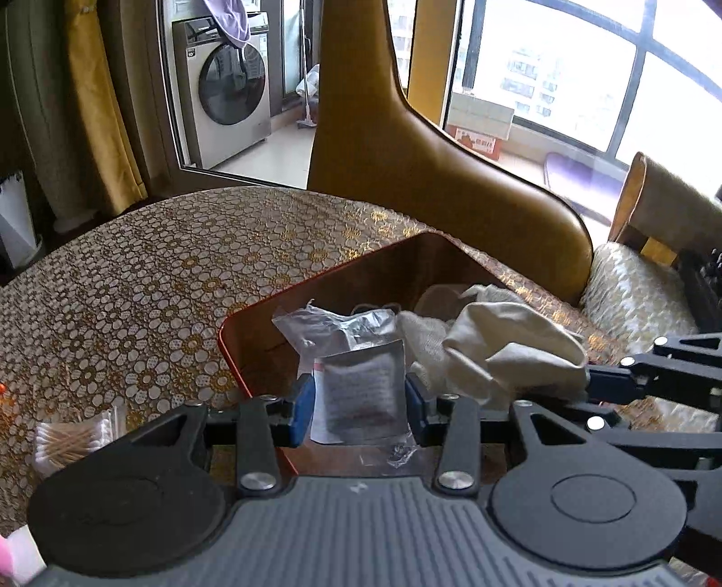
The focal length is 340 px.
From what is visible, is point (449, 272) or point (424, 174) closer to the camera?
point (449, 272)

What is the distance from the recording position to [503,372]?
0.125 metres

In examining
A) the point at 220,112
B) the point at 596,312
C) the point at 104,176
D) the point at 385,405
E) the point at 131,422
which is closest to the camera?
the point at 385,405

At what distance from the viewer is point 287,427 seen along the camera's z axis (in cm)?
9.2

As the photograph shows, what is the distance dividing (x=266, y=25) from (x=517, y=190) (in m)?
1.726

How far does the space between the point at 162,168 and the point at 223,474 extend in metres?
1.493

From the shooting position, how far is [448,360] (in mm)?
147

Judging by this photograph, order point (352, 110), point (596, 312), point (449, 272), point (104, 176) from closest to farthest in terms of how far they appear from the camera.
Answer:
point (449, 272) < point (596, 312) < point (352, 110) < point (104, 176)

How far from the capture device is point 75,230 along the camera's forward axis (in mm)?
1124

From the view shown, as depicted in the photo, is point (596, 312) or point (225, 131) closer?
point (596, 312)

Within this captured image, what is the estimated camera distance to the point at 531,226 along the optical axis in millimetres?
533

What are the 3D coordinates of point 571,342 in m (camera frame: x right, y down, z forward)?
(0.093, 0.019, 0.124)

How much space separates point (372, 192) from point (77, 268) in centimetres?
52.3

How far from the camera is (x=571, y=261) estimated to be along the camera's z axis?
0.527 meters

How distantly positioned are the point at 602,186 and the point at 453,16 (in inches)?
70.56

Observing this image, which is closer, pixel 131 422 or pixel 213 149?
pixel 131 422

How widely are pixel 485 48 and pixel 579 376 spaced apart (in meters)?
2.299

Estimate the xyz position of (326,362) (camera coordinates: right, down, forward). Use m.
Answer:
(-0.014, 0.029, 0.152)

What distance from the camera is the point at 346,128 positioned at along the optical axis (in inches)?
23.34

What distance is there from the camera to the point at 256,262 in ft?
1.019

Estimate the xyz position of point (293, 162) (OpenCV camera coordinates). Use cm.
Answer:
(-34.0, -71.9, 164.3)

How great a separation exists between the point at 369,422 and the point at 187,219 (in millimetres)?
338

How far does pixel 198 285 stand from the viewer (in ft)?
0.940
